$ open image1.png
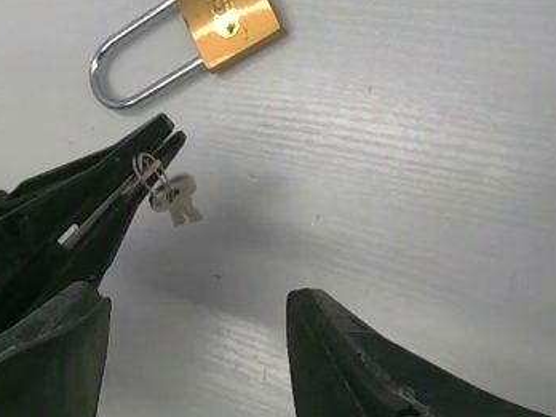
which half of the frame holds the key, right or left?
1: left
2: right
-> 1
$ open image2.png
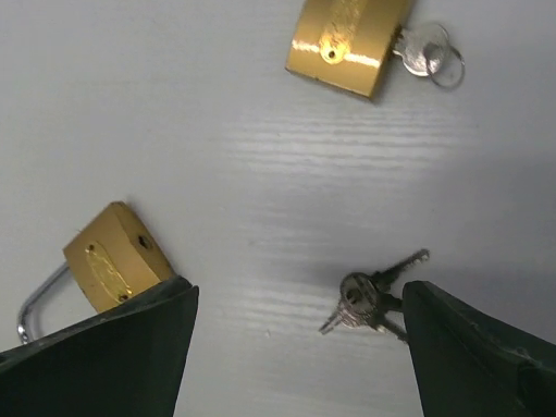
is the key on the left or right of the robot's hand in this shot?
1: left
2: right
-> 2
